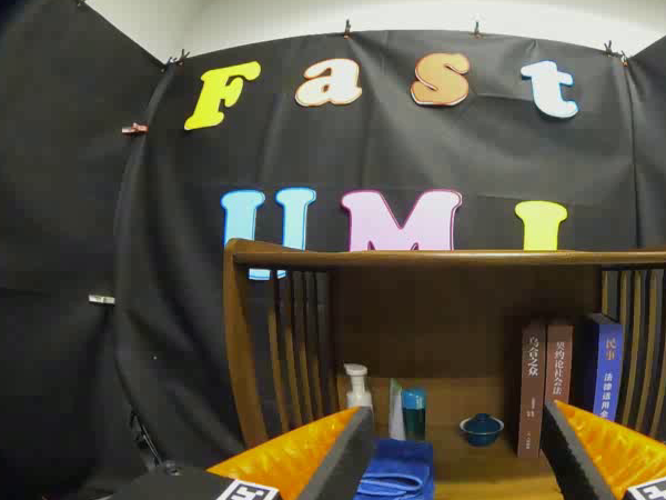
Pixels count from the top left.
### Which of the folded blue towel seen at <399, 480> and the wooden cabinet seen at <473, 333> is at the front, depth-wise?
The folded blue towel

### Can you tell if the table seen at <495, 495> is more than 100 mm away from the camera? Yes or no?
Yes

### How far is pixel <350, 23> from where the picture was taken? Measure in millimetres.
1197 mm

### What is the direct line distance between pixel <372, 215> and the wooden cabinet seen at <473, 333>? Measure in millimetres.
519 mm

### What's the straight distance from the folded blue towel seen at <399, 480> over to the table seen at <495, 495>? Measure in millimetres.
141 mm

